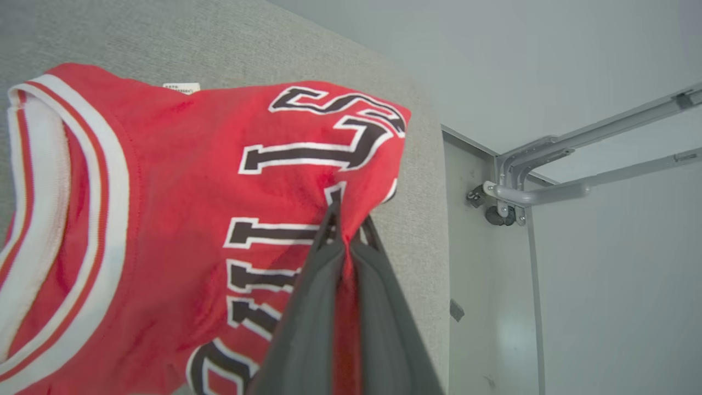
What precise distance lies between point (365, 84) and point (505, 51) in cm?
44.6

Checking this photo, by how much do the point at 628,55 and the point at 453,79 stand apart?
1.074 feet

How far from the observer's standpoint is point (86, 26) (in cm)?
17.3

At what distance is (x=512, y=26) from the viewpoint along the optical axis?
0.51 m

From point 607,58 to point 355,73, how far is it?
0.57m

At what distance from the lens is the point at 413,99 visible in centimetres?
33.5

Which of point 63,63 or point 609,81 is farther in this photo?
point 609,81

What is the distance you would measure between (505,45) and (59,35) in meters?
0.67

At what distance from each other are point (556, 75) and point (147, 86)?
74.3 centimetres

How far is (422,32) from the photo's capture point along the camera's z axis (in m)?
0.54

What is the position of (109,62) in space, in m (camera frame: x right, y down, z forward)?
(-0.161, -0.088, 0.174)

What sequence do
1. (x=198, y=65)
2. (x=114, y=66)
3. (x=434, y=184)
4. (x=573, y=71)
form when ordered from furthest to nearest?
(x=573, y=71) > (x=434, y=184) > (x=198, y=65) > (x=114, y=66)

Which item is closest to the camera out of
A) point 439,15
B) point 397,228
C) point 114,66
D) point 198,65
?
point 114,66

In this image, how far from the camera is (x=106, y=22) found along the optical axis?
18.1cm

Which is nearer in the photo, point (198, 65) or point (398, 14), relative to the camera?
point (198, 65)

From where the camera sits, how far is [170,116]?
0.521 ft

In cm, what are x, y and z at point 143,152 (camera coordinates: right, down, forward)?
(-11.8, -2.3, 15.1)

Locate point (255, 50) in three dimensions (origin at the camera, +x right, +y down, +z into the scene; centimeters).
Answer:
(-8.3, -12.6, 23.6)

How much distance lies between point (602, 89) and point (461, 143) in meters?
0.34

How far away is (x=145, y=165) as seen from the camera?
0.490 feet

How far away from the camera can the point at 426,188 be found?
11.62 inches

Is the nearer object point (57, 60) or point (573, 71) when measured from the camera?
point (57, 60)

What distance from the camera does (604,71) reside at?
0.53 m
